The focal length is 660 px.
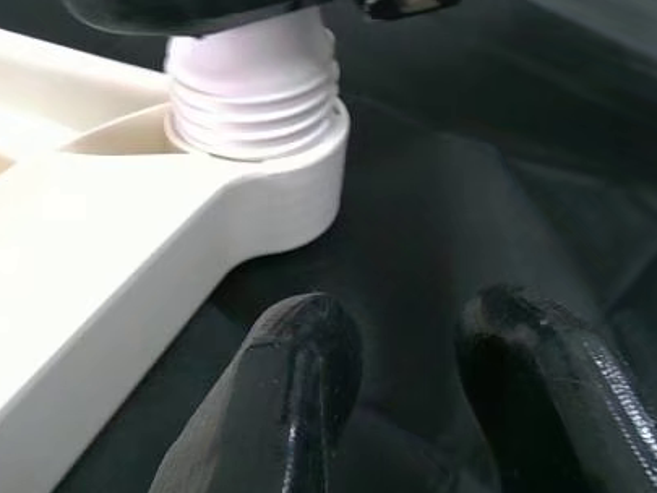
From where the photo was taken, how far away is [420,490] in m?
0.140

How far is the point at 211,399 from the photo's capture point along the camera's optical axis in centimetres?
7.6

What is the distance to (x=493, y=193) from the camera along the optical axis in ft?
0.702

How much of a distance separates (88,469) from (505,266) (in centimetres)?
12.3

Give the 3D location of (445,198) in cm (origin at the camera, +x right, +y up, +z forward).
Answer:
(3.7, 1.5, 21.1)

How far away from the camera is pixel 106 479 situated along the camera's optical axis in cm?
14.1

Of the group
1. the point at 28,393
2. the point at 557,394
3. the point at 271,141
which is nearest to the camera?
the point at 557,394

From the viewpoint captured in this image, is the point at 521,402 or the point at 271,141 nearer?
the point at 521,402

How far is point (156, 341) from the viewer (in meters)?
0.151

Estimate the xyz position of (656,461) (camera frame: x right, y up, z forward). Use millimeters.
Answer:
(30, -20, 58)

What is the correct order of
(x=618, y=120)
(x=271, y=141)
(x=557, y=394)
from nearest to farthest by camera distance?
(x=557, y=394) → (x=271, y=141) → (x=618, y=120)

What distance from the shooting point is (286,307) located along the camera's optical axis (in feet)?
0.308

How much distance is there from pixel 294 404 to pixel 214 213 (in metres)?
0.091

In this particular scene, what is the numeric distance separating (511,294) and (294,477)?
0.043m

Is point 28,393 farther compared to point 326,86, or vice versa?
point 326,86

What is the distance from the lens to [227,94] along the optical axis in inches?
5.95

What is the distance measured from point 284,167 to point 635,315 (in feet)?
0.356

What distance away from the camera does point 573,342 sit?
7.2 centimetres

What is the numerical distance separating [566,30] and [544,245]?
13.6 centimetres

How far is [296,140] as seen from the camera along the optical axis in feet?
0.526

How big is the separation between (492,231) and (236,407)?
148 millimetres

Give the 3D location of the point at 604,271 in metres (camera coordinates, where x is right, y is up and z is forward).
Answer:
(0.083, -0.008, 0.195)

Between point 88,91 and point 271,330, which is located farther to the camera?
point 88,91
